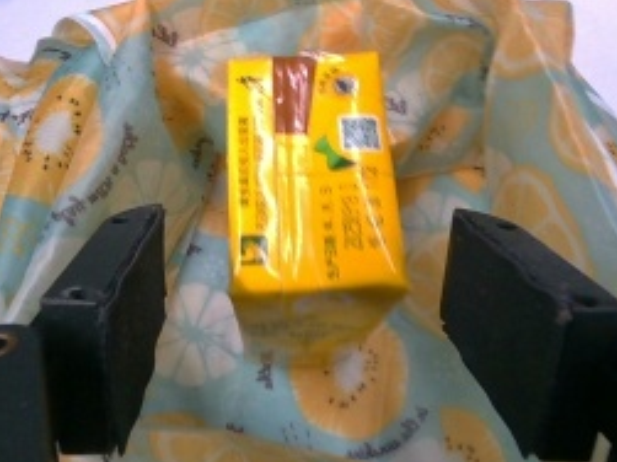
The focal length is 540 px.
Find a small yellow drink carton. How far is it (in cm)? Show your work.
Pixel: (320, 283)
Opposite edges: (228, 209), (395, 202)
Apparent size = √((395 - 228)² + (209 - 202)²) = 167 px
Actual size ≈ 3.8 cm
Distance = focal length × actual size / apparent size = 540 × 3.8 / 167 = 12.3 cm
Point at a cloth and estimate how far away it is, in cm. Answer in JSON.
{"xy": [89, 138], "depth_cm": 16.3}
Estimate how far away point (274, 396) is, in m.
0.205
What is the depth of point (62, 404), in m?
0.072
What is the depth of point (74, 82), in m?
0.177
